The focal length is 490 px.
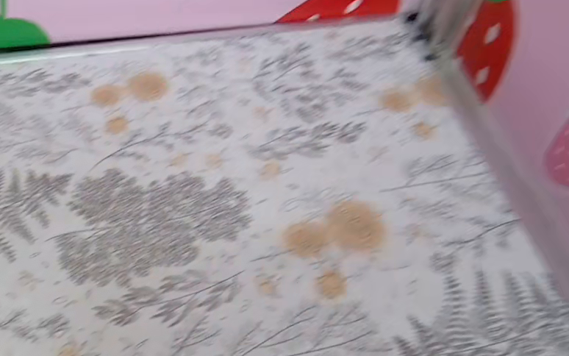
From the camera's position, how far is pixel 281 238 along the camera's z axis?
0.39m

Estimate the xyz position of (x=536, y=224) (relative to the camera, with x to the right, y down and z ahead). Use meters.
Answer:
(0.181, 0.039, 0.458)

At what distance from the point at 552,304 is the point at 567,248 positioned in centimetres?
7.0

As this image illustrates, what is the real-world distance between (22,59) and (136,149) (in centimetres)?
17.3

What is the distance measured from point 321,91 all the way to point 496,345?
0.25 metres

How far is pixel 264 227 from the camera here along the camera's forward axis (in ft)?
1.30

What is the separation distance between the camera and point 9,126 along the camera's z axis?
414 millimetres

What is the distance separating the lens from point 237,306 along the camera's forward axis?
1.145 feet

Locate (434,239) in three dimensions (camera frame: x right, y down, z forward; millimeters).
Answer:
(105, 46, 422)

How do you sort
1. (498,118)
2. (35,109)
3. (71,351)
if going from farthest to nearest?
(498,118) → (35,109) → (71,351)

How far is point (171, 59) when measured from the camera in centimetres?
50.6

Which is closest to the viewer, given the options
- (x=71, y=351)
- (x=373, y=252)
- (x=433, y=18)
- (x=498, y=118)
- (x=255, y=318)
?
(x=71, y=351)

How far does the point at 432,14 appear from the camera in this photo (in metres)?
0.60

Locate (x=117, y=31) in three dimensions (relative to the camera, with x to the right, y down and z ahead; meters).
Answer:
(-0.184, -0.151, 0.542)

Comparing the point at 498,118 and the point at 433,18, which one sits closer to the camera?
the point at 498,118

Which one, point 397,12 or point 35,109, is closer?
point 35,109

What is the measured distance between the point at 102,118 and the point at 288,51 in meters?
0.20

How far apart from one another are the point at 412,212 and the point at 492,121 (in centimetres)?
15.1

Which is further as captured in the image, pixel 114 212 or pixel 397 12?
pixel 397 12

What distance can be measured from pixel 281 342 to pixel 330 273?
2.60 inches

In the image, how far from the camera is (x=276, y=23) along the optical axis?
0.59m

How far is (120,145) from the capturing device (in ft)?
1.39

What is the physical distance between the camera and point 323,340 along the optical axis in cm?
34.7
